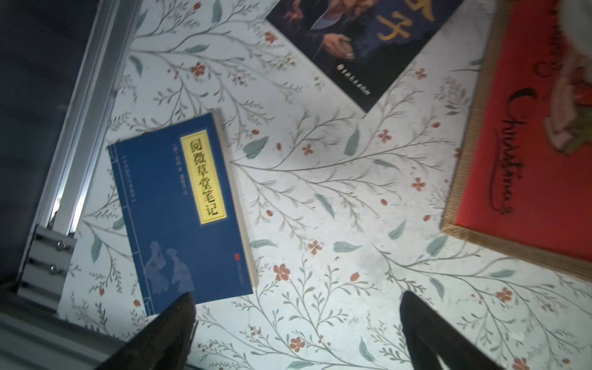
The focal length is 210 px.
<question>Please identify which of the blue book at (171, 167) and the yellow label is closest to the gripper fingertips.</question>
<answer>the yellow label</answer>
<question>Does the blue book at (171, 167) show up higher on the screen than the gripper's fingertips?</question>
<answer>yes</answer>
